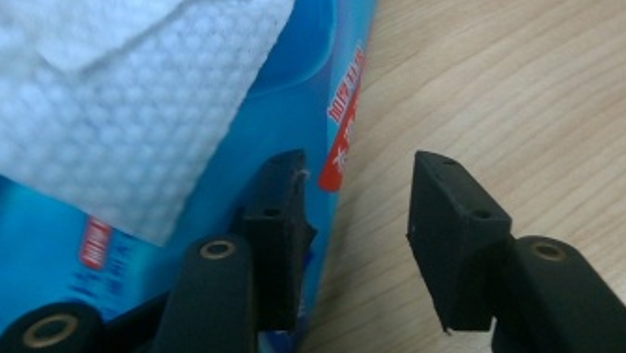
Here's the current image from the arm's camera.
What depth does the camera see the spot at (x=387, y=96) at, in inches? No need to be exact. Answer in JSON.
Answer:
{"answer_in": 6}
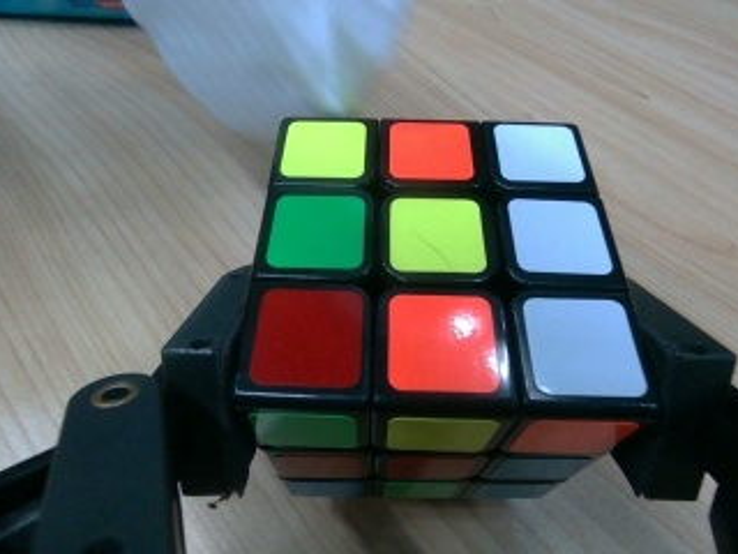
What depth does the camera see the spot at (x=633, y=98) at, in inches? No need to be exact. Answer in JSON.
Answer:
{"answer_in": 9}
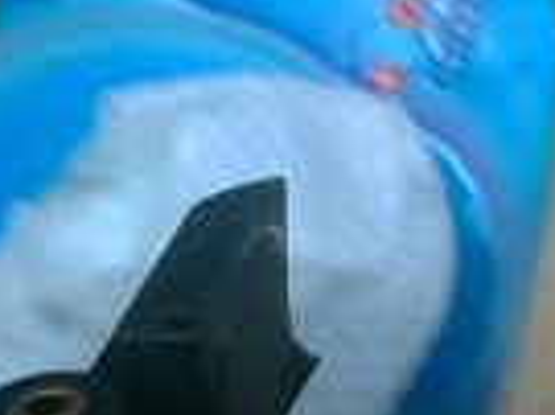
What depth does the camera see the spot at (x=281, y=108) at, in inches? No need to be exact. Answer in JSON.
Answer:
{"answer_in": 6}
